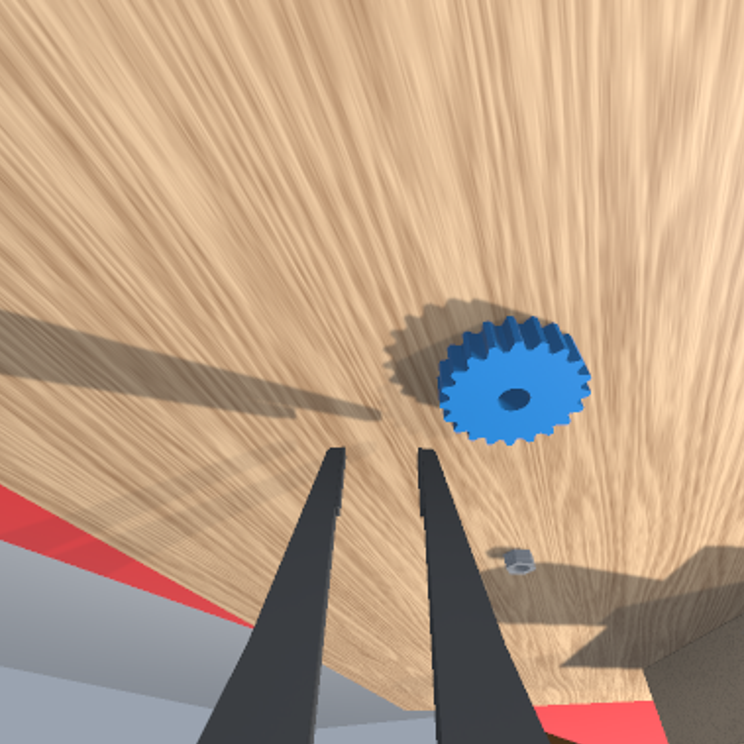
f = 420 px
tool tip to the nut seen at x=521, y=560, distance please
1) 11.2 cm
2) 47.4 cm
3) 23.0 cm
1
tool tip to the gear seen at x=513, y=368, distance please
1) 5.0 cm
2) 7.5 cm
1
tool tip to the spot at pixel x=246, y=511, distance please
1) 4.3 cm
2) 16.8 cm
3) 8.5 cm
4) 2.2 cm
3
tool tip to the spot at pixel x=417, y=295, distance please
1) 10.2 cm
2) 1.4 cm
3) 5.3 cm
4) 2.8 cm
3
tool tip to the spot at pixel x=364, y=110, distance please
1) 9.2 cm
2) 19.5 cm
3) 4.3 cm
1
